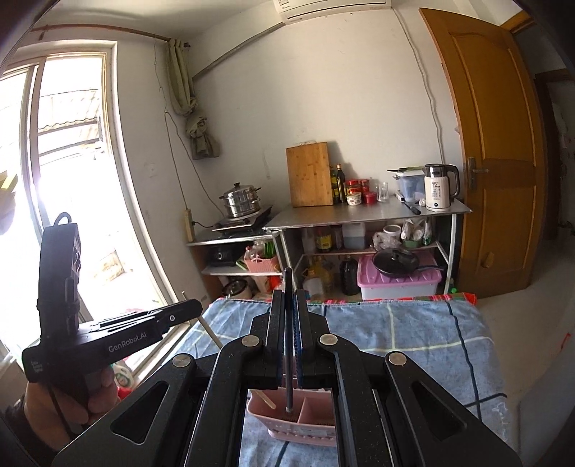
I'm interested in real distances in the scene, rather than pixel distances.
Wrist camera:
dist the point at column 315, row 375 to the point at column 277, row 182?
5.5 feet
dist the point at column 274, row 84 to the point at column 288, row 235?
3.7 feet
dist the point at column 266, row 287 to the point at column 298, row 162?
3.3 feet
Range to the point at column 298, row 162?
4.9 feet
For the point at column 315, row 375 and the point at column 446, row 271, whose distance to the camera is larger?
The point at column 446, row 271
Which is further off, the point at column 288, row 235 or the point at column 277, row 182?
The point at column 277, row 182
